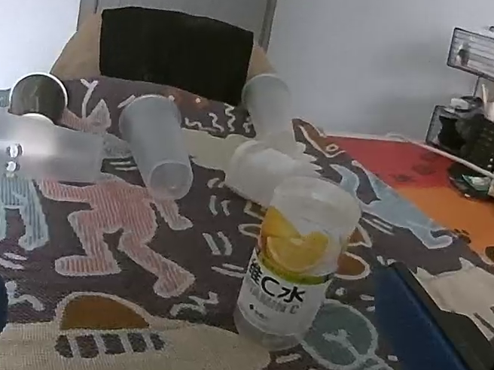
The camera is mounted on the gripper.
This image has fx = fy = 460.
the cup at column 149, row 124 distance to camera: 589 millimeters
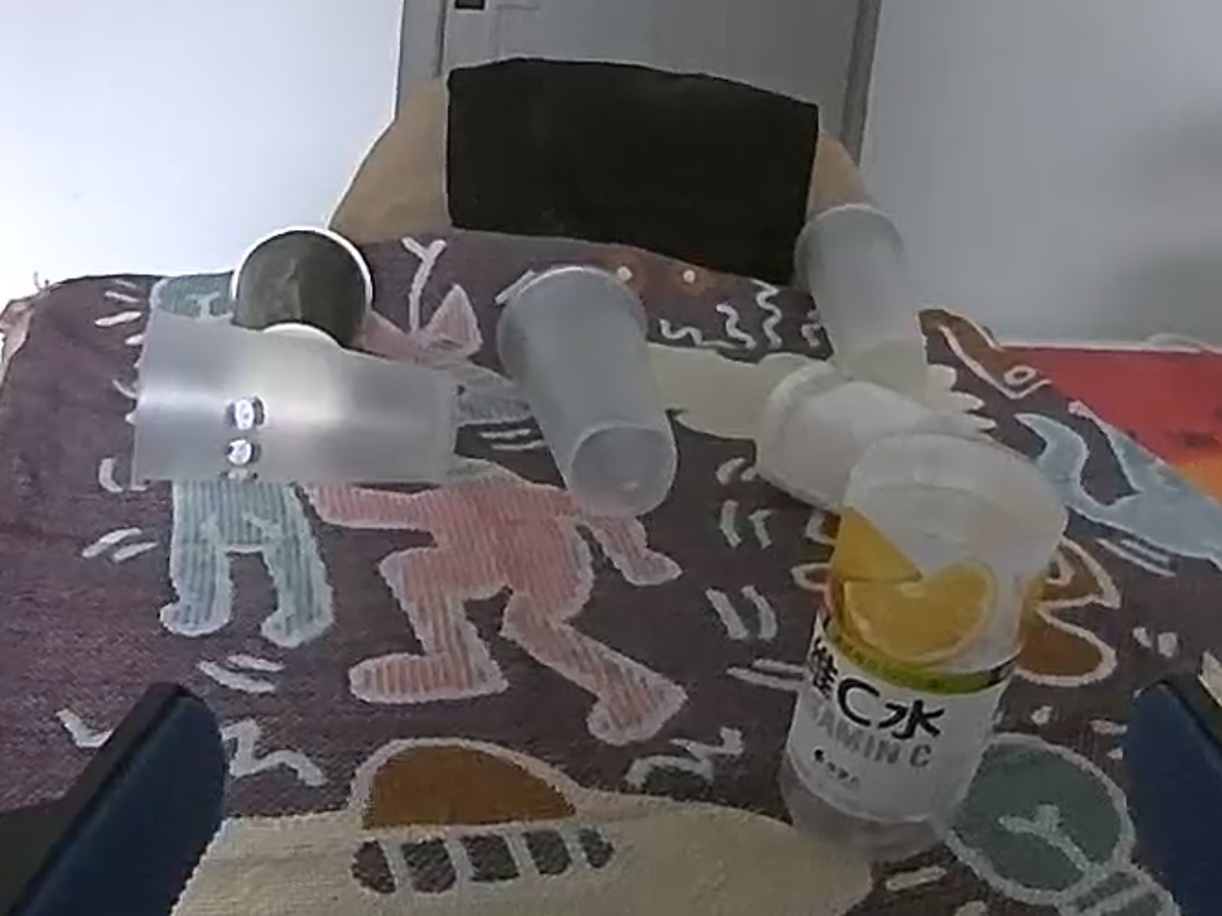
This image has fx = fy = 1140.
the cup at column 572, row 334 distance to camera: 601 millimeters
